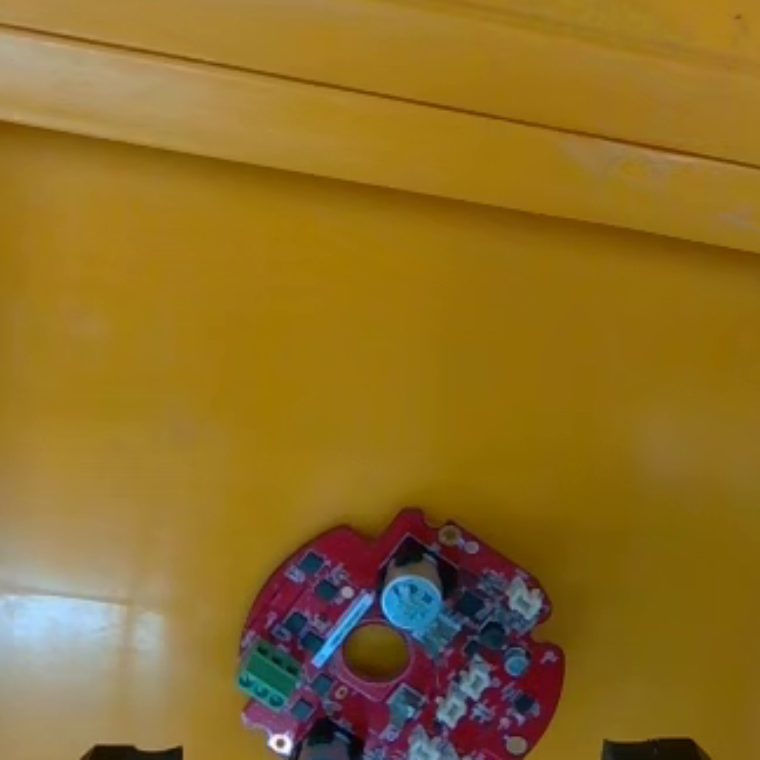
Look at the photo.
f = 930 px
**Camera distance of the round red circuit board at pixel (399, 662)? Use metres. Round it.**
0.27 m

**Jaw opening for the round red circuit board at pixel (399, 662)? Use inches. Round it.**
4 in

